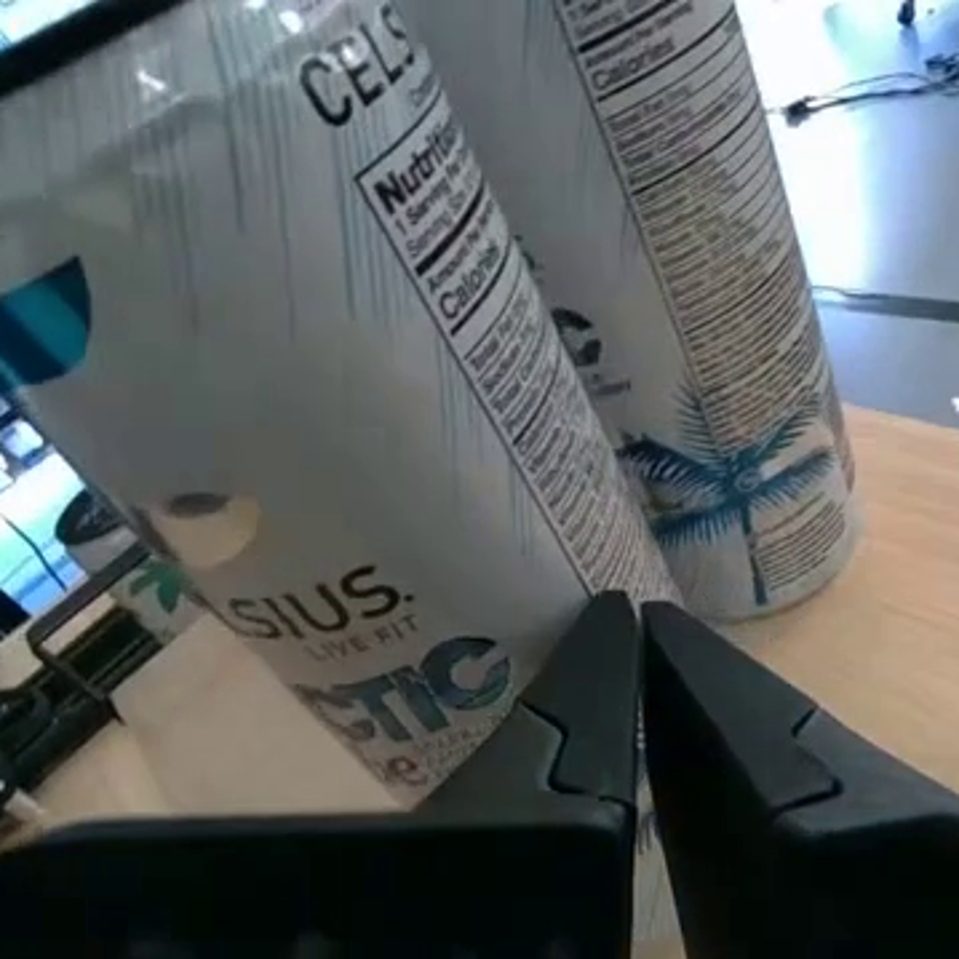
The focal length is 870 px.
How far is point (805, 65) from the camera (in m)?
3.252
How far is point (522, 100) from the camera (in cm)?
12.2
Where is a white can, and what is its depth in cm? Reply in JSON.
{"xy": [172, 204], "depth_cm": 7.4}
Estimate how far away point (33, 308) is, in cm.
7.7
